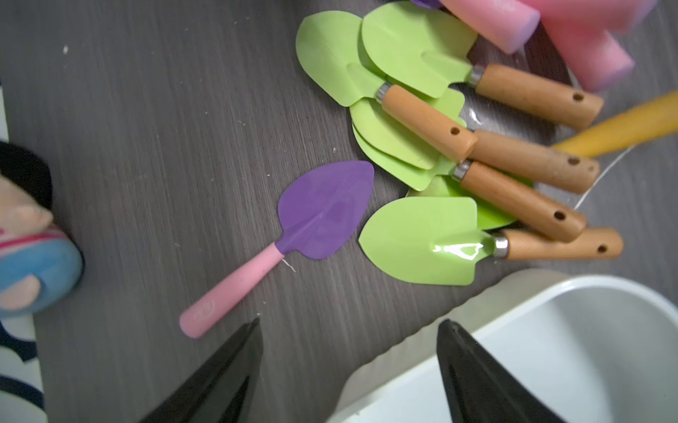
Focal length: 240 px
Input: what sideways move puts the gripper in line with the pink handle @ (233, 288)? A rough figure will do.
Output: left: 10 cm
Input: Checking: how far is the pink handle @ (233, 288) from my camera right now? A rough figure will do.
Output: 21 cm
